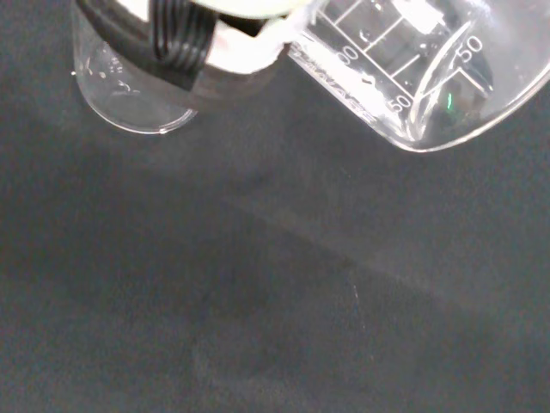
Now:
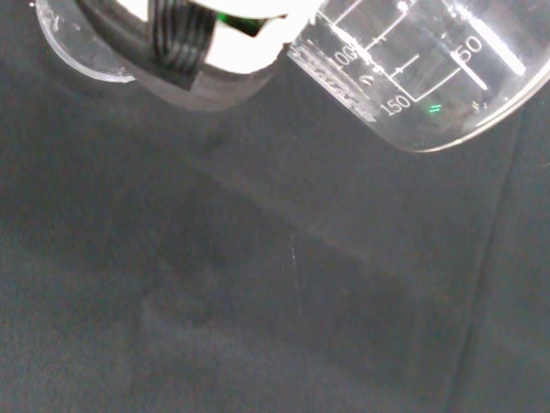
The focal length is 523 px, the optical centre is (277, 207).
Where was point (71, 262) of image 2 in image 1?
[116, 311]
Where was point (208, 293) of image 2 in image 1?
[262, 339]
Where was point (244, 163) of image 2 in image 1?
[290, 200]
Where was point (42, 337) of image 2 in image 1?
[89, 391]
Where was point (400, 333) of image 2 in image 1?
[497, 379]
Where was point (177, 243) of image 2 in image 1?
[225, 287]
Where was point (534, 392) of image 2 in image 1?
out of view
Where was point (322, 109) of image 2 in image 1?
[369, 138]
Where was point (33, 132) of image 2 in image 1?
[76, 185]
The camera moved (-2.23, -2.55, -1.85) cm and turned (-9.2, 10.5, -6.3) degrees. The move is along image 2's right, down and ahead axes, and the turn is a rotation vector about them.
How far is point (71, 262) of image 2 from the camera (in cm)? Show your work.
Match in image 1: (116, 311)
Lens distortion: small
Corrected for the turn = (116, 311) rotated by (9.2, -10.5, 6.3) degrees = (1, 206)
Parallax in x = 1 − 71 = -70 px
Pixels from centre = 1 − 277 = -276 px
Depth = (focal length × move right − pixels from centre × move ahead) / parallax = (523 × (-2.23) − (-276) × (-1.85)) / (-70) = (-1166.29 − 510.6) / (-70) = -1676.89 / (-70) = 24.0 cm
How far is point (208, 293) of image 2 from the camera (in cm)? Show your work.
Match in image 1: (262, 339)
Lens distortion: small
Corrected for the turn = (262, 339) rotated by (9.2, -10.5, 6.3) degrees = (156, 247)
Parallax in x = 156 − 208 = -52 px
Pixels from centre = 156 − 277 = -121 px
Depth = (focal length × move right − pixels from centre × move ahead) / parallax = (523 × (-2.23) − (-121) × (-1.85)) / (-52) = (-1166.29 − 223.85) / (-52) = -1390.14 / (-52) = 26.7 cm
